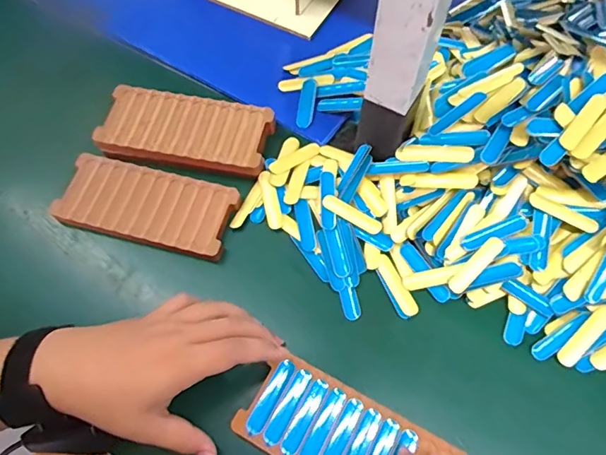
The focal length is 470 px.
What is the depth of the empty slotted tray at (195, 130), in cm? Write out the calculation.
Edge pixels: (92, 132), (263, 160)
Real span ≈ 17.9 cm
Apparent span = √((263 − 92)² + (160 − 132)²) = 173 px
Distance from the camera = focal length × real span / apparent span = 470 × 17.9 / 173 = 48.6 cm
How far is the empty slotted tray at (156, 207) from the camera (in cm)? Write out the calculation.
Edge pixels: (50, 204), (222, 247)
Real span ≈ 17.4 cm
Apparent span = √((222 − 50)² + (247 − 204)²) = 177 px
Distance from the camera = focal length × real span / apparent span = 470 × 17.4 / 177 = 46.2 cm
